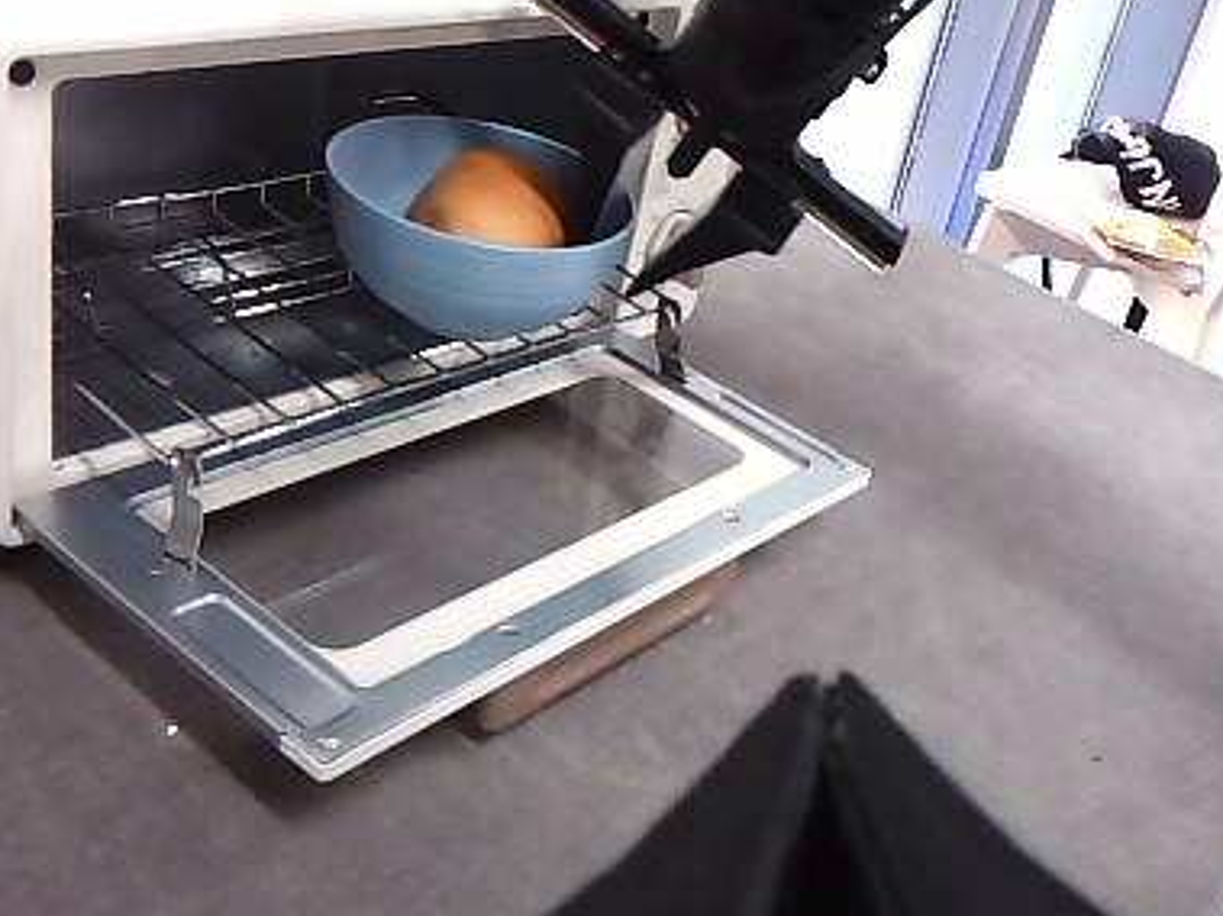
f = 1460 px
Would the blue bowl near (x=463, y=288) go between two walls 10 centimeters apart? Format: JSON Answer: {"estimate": false}
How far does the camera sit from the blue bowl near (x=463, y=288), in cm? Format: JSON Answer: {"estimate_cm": 61.2}
